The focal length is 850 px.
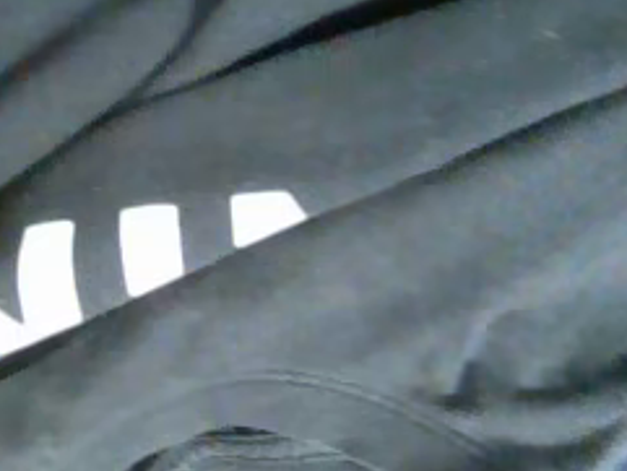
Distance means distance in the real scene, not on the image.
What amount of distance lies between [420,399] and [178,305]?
0.08 meters

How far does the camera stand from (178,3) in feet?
0.76

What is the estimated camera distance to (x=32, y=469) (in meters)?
0.25

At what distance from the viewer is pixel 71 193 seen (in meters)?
0.23

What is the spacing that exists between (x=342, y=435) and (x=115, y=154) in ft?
0.35

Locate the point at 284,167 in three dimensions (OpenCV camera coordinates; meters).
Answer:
(-0.008, -0.018, 0.223)

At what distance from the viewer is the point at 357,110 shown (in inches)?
8.88

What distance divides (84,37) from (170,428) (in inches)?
4.71

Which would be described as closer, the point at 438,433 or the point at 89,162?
the point at 89,162

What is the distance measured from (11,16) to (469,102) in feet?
0.43

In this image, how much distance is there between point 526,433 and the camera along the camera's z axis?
0.853 ft

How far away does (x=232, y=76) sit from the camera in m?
0.23

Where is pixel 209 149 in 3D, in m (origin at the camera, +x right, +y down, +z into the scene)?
(-0.028, -0.023, 0.227)

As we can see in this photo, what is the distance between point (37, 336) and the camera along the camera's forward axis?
23.5 cm

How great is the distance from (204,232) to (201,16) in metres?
0.06

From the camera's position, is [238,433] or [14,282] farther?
[238,433]

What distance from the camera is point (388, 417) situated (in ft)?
0.84

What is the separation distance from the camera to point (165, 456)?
0.27 metres

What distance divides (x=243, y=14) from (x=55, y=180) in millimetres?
69

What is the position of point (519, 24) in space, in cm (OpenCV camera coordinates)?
(5.0, -5.2, 22.7)

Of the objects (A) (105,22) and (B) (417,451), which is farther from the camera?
(B) (417,451)
